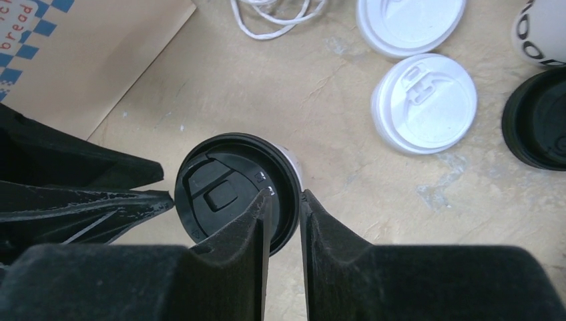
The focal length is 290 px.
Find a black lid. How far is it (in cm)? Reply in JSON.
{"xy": [533, 120], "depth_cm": 23.8}
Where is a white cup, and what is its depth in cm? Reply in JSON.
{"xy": [539, 25], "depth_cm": 22.1}
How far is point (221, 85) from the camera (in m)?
0.305
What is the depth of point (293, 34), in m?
0.287
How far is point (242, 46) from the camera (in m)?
0.296
